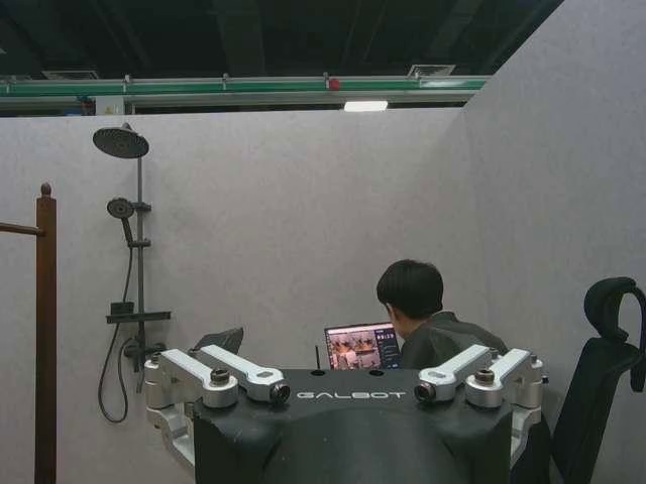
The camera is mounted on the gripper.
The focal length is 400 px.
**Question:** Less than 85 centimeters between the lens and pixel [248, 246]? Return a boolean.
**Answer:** False

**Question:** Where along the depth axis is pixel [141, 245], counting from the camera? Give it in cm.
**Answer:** 197 centimeters.

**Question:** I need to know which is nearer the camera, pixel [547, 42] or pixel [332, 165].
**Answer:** Pixel [547, 42].

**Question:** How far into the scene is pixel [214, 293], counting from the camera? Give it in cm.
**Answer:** 204 centimeters.

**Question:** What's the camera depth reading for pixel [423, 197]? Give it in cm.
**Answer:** 223 centimeters.

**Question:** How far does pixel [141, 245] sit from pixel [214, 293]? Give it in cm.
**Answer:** 43 centimeters.

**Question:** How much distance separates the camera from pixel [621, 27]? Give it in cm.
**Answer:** 128 centimeters.

